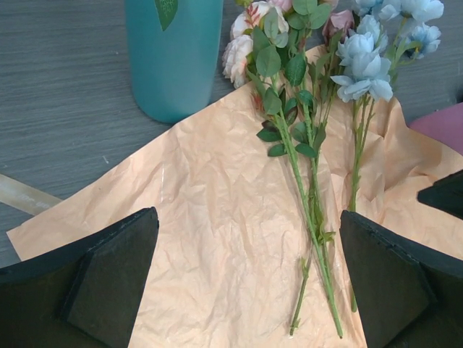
**With two side-by-side cameras at this spot, which would have the bigger pixel offset between views: the pale rose at <239, 47> or the vase?
1: the vase
2: the pale rose**
1

**If the vase and the pale rose at <239, 47> swapped places, would the vase look bigger to the camera afterward?
1: yes
2: no**
2

